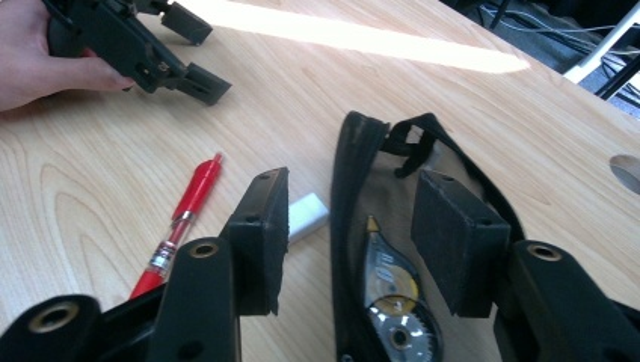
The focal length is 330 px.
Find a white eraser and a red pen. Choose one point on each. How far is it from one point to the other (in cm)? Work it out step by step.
White eraser: pixel (305, 216), depth ≈ 21.4 cm
Red pen: pixel (184, 216), depth ≈ 21.1 cm
Gap in the image plane ≈ 7.8 cm
Depth gap = 21.4 - 21.1 = 0.3 cm
Total distance = √(gap in the image plane² + depth gap²) = √(7.8² + 0.3²) = 7.8 cm
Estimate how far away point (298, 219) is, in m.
0.212
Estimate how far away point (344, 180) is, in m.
0.170
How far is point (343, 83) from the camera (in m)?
0.319
